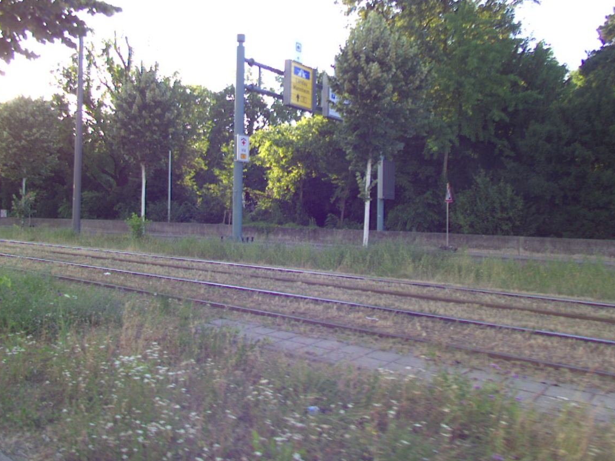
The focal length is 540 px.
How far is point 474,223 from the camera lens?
2554cm

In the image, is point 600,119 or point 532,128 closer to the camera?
point 600,119

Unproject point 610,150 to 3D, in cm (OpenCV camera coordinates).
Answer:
(1228, -322, 2320)

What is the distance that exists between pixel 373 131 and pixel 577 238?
13087mm

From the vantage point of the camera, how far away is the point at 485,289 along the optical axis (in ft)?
34.5

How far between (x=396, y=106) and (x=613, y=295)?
678 centimetres

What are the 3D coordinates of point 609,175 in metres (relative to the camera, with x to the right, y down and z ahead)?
(11.95, -2.20, 22.68)

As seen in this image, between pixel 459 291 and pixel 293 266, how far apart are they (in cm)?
472

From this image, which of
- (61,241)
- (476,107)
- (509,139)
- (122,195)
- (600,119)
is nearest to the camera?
(61,241)

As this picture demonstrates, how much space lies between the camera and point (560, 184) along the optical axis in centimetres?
2449

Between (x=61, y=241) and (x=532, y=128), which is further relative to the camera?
(x=532, y=128)

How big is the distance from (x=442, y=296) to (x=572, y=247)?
15470 millimetres

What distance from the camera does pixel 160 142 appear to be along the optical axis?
2018 cm

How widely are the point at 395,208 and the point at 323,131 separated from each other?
17.9 feet

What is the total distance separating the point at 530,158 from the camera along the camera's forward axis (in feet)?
85.4

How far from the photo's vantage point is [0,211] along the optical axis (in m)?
51.3

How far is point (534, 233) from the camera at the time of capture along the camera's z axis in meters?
24.9

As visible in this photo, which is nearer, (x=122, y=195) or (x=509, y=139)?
(x=509, y=139)

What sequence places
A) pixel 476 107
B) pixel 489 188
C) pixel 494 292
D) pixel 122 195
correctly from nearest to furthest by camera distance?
1. pixel 494 292
2. pixel 489 188
3. pixel 476 107
4. pixel 122 195

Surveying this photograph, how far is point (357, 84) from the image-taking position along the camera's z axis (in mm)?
14284

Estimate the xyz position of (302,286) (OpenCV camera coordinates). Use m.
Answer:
(-0.12, 1.01, 10.21)

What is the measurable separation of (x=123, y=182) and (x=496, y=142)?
30831mm

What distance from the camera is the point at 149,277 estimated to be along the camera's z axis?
1039 cm
